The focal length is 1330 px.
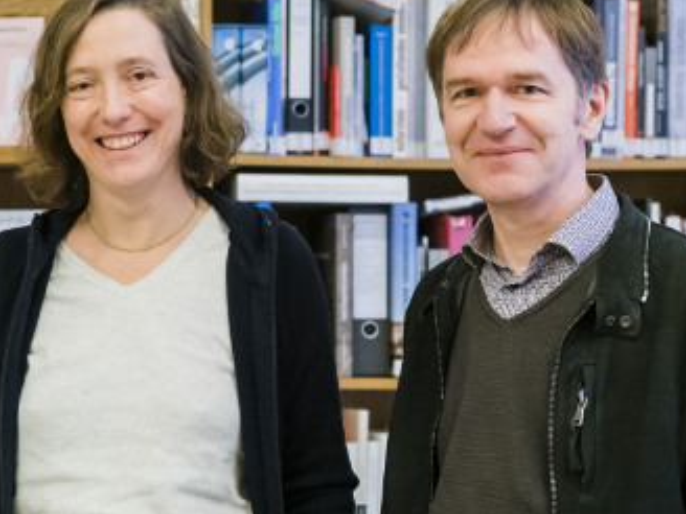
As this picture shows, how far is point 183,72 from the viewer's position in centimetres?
156

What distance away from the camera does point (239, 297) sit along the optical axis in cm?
148

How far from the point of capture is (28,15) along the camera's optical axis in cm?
245

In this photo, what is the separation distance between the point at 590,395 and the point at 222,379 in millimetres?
436

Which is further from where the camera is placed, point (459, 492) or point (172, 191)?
point (172, 191)

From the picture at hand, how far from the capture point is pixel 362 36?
8.19 ft

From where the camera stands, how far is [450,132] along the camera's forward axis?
132cm

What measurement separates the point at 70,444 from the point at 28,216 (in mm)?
1129

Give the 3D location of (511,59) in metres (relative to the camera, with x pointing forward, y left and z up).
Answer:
(1.28, -0.16, 0.19)

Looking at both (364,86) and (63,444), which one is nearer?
(63,444)

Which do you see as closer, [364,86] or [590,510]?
[590,510]

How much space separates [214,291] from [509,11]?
453 mm

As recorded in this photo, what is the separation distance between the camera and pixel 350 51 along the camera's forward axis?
8.12 ft

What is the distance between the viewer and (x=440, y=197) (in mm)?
2808

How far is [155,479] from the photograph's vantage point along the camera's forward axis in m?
1.39

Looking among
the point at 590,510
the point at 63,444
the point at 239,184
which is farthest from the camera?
the point at 239,184

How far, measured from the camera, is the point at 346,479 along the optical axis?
1.52 meters

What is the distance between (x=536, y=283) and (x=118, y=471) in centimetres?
48

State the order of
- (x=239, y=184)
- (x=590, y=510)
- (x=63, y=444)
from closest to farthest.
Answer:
(x=590, y=510), (x=63, y=444), (x=239, y=184)

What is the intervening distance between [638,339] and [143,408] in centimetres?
53

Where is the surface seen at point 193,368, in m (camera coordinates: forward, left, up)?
(1.45, 0.16, -0.12)

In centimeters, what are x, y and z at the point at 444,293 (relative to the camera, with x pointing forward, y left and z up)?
(142, -11, -4)

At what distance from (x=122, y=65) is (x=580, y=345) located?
614mm
